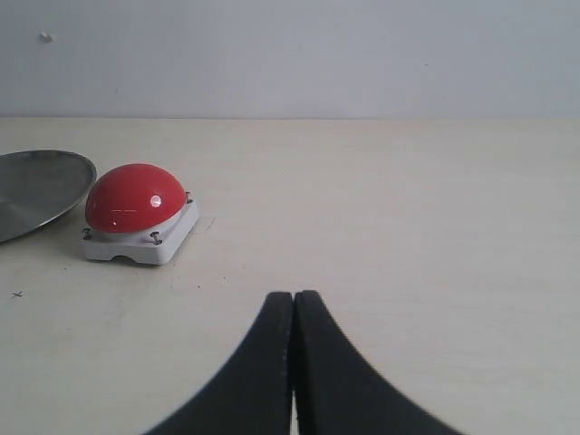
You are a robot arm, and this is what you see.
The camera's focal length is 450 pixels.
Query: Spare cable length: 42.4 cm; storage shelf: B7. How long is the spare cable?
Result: 42.4 cm
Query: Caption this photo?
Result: A domed push button sits near a grey metal dish on a pale tabletop.
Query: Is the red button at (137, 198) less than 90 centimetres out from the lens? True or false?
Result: True.
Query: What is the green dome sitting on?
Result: The dome is red, not green, and it sits on a whitish base.
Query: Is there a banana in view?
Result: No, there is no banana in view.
